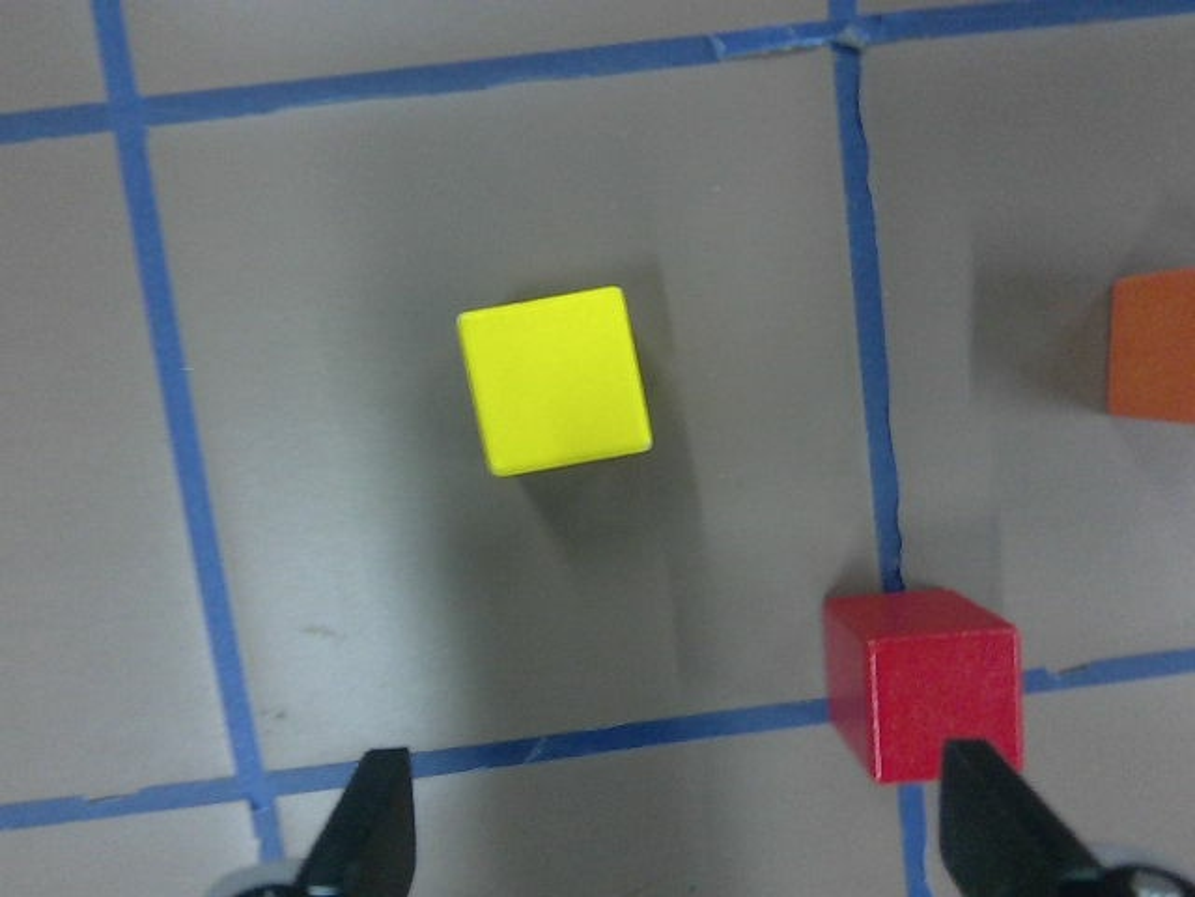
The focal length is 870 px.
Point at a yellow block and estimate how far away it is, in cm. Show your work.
Pixel: (553, 365)
Edge pixels: (472, 397), (637, 366)
Apparent span = √((637 - 472)² + (397 - 366)²) = 168 px
Actual span ≈ 5.4 cm
Depth = focal length · actual span / apparent span = 870 · 5.4 / 168 = 28.0 cm
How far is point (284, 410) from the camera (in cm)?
32.5
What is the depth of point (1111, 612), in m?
0.349
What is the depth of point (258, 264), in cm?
31.6
